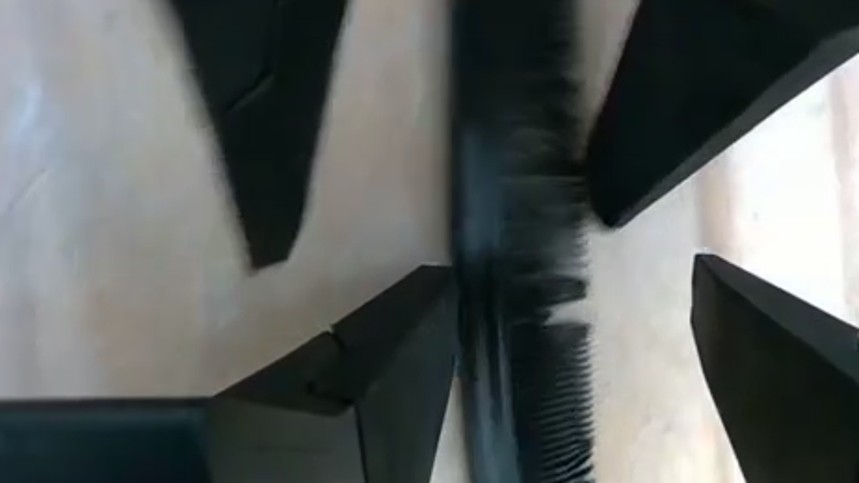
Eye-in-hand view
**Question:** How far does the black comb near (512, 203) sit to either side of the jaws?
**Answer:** left 1.1 cm

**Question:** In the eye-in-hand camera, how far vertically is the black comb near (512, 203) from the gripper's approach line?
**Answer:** up 1.2 cm

